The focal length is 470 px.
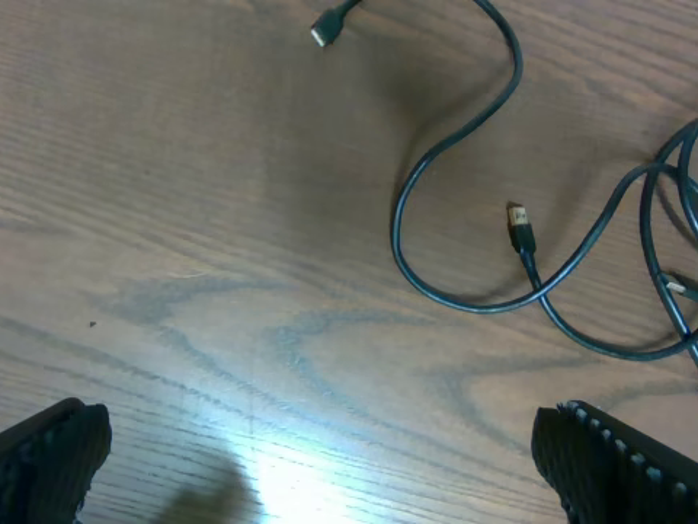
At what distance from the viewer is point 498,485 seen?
31.4 centimetres

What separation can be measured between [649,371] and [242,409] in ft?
0.91

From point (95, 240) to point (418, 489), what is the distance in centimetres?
26.9

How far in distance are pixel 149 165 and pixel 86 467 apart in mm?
264

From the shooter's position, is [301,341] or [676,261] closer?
[301,341]

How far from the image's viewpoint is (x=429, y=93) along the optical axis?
33.6 cm

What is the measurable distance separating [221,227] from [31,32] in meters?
0.19

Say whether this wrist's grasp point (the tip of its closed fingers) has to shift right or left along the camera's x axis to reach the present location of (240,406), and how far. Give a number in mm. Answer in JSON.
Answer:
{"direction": "left", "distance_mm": 65}

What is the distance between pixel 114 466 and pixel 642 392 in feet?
1.16

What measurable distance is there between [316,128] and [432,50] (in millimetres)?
102

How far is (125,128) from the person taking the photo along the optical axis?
1.032ft

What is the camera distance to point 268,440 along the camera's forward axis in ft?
1.00

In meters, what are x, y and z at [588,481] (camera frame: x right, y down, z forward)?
(0.040, 0.037, 0.081)

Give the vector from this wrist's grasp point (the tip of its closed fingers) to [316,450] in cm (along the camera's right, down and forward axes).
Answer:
(-1.6, 8.9, 21.1)

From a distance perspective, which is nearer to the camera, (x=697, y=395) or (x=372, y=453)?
(x=372, y=453)

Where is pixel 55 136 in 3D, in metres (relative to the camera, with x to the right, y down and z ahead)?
(-0.200, -0.086, 0.310)

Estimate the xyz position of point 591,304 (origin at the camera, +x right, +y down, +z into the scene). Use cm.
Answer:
(16.5, 2.9, 33.0)

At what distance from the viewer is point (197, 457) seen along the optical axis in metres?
0.30

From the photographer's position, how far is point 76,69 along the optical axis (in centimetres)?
31.5

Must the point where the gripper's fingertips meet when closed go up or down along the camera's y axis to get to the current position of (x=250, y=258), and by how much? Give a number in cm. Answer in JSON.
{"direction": "up", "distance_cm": 3.6}

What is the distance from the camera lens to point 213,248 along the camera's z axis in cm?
31.2

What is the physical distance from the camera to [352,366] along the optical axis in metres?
0.31

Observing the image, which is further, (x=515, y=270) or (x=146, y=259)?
(x=515, y=270)

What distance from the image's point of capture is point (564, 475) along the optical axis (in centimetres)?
8.9

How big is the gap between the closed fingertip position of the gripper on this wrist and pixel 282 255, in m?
0.23
